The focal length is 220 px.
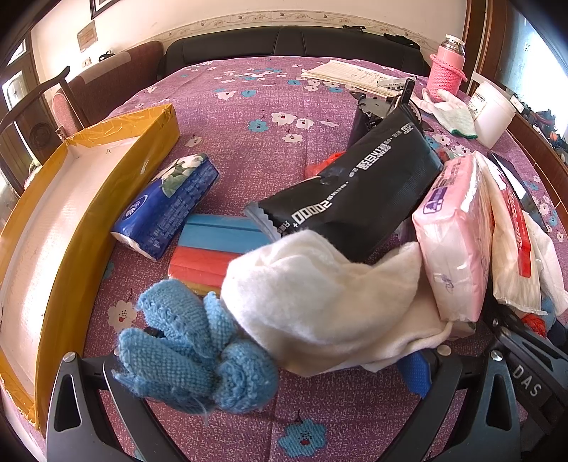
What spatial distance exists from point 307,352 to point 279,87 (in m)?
0.366

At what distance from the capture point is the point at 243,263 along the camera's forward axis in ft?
0.200

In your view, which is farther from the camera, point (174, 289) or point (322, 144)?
point (322, 144)

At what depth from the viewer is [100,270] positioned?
11.6 cm

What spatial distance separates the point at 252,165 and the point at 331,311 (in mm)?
151

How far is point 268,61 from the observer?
42.4cm

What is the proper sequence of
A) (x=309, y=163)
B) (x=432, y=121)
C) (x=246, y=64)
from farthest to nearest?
1. (x=246, y=64)
2. (x=432, y=121)
3. (x=309, y=163)

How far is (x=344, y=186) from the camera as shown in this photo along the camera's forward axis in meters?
0.088

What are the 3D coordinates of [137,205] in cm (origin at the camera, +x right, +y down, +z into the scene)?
(-8.9, -2.0, 11.1)

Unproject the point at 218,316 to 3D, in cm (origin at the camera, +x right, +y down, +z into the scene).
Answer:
(-2.0, 2.4, 6.3)

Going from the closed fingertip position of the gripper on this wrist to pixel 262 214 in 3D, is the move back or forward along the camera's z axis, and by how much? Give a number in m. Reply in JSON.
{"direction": "back", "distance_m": 0.049}

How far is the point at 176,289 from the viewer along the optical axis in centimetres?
6.9

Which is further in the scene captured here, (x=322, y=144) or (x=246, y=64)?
(x=246, y=64)

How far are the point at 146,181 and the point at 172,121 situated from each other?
0.078 metres

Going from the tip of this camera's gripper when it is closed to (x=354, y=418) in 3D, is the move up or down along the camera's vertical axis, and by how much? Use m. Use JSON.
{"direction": "down", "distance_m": 0.056}

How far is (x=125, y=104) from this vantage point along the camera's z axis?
1.043ft

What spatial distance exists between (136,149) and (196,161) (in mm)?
77

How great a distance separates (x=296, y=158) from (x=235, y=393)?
17.6cm

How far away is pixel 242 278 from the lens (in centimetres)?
5.7

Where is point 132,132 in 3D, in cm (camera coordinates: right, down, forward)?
(-19.3, -13.7, 20.6)

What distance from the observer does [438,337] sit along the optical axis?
0.064 m

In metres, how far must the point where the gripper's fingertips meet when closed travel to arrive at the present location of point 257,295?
0.078

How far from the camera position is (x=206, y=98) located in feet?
0.894

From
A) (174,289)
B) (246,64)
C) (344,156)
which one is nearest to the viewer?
(174,289)

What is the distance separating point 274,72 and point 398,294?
0.472 m

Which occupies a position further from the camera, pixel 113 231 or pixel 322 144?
pixel 322 144

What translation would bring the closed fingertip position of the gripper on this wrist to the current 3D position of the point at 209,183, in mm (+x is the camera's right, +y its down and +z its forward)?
(-48, -71, 3)
